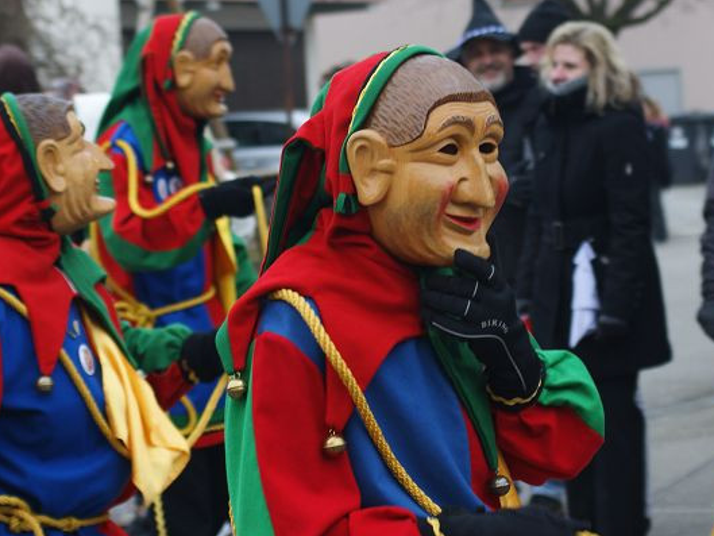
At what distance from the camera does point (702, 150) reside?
30317 mm

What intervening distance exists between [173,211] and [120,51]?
53.4 ft

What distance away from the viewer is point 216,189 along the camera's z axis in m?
5.74

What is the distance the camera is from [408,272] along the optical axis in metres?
2.85

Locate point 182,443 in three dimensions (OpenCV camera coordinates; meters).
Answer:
(-0.44, 0.45, 4.12)

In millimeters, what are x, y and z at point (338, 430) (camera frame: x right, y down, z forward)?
(-32, 270, 2702)

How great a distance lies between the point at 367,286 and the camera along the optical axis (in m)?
2.80

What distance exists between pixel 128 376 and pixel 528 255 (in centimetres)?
272

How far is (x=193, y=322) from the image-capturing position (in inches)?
228

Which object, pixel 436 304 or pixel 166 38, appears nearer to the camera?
pixel 436 304

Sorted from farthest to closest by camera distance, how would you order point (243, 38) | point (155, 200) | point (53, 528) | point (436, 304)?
1. point (243, 38)
2. point (155, 200)
3. point (53, 528)
4. point (436, 304)

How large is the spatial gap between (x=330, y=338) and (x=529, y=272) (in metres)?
3.92

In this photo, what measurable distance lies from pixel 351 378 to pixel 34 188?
167 cm

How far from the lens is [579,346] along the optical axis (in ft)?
20.5

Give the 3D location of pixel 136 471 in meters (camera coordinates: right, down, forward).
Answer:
(-0.54, 0.50, 3.98)

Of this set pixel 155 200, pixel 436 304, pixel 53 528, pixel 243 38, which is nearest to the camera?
pixel 436 304

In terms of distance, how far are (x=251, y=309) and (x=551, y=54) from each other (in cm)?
375

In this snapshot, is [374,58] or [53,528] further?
[53,528]

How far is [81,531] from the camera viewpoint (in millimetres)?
4029

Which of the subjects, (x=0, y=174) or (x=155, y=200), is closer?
(x=0, y=174)

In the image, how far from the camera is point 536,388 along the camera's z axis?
9.41 ft

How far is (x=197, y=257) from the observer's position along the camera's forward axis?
19.2 feet

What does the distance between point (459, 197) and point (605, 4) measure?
75.8 feet
